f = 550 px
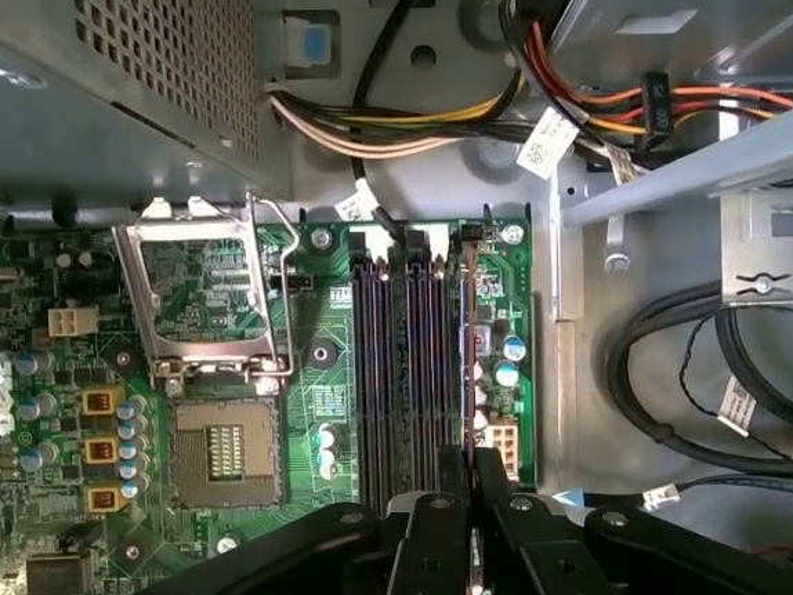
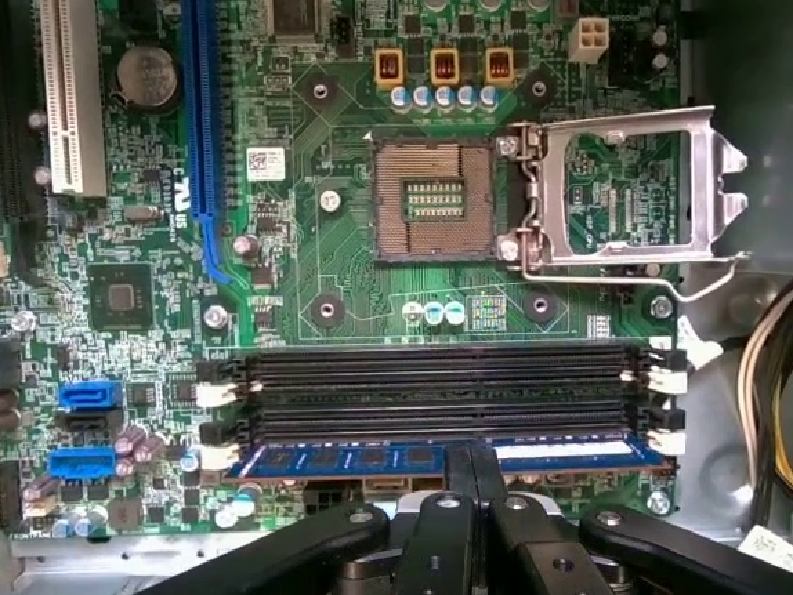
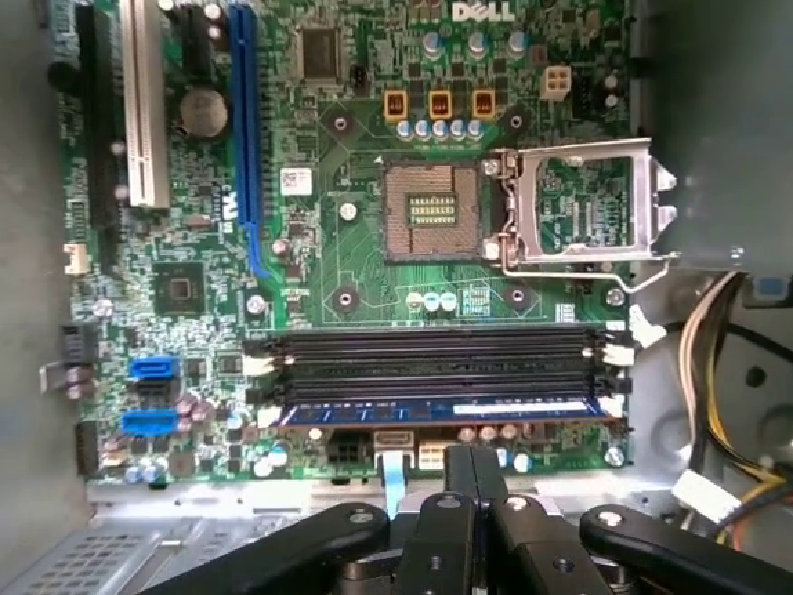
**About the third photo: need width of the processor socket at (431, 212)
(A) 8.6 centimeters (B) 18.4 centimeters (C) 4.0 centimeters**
(C)

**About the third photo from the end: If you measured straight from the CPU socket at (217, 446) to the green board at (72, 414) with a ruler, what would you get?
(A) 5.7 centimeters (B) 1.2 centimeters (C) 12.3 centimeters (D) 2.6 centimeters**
(A)

